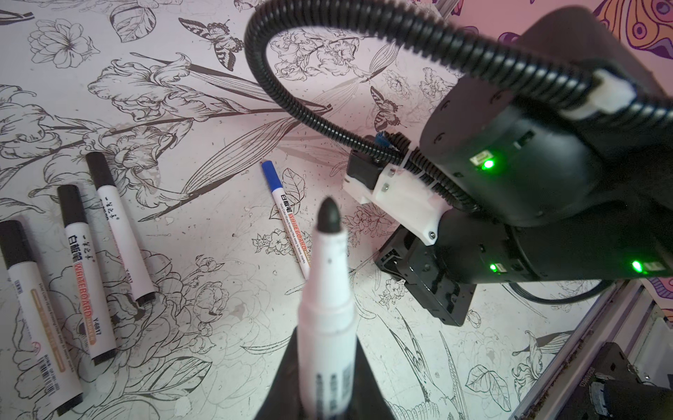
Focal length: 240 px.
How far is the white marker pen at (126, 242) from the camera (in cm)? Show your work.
Actual size ~ 13.6 cm
Edges: (95, 152), (147, 301)
Apparent size = sqrt((147 - 95)**2 + (301 - 152)**2) = 158 px
Distance = focal length * actual size / apparent size = 240 * 13.6 / 158 = 20.7 cm
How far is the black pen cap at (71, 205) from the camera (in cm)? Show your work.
Actual size ~ 3.3 cm
Edges: (67, 184), (75, 222)
Apparent size = sqrt((75 - 67)**2 + (222 - 184)**2) = 39 px
Distance = focal length * actual size / apparent size = 240 * 3.3 / 39 = 20.3 cm
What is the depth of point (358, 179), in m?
0.200
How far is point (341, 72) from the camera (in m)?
0.391
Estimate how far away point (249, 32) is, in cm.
9.6
